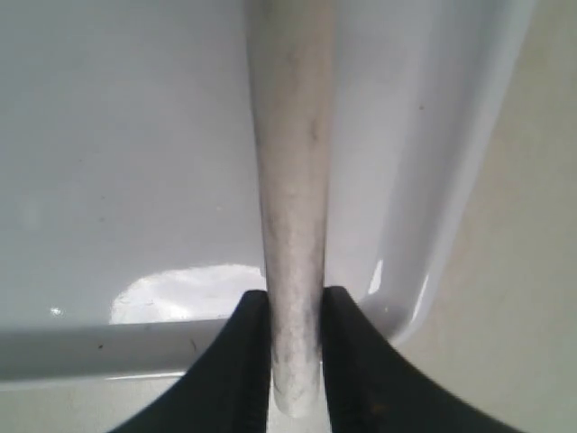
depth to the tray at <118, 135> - 12.1 centimeters
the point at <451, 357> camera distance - 20.5 centimeters
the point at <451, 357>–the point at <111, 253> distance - 15.6 centimeters
